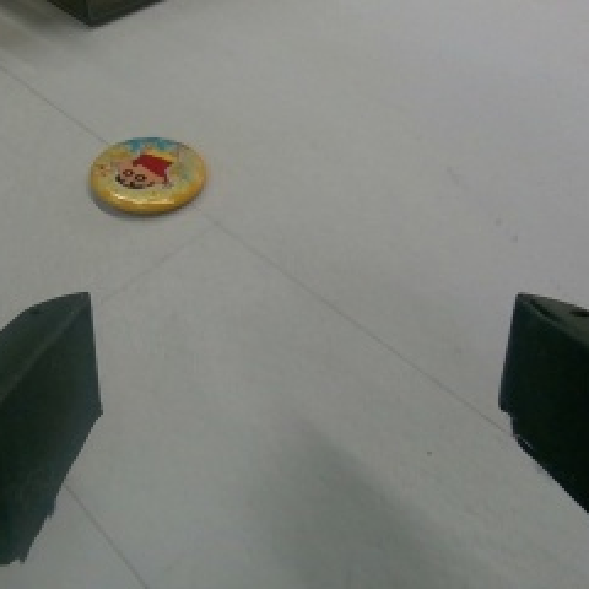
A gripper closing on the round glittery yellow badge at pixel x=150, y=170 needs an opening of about 1.7 in.
